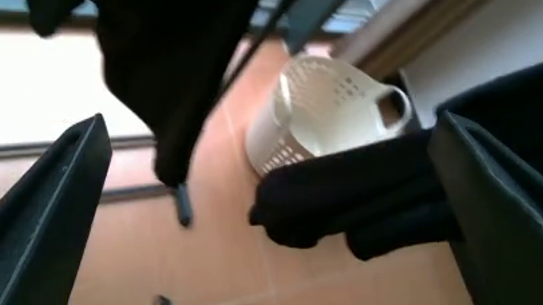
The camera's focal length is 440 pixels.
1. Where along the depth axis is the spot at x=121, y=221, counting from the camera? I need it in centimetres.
121.4 centimetres.
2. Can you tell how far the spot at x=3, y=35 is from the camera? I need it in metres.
1.266 metres.
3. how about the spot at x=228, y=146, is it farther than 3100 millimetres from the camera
No.
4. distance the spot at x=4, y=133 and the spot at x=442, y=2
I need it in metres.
1.405 metres.
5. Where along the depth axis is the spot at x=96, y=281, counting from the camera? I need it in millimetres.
1129 millimetres.
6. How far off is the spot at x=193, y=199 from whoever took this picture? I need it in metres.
1.338 metres.
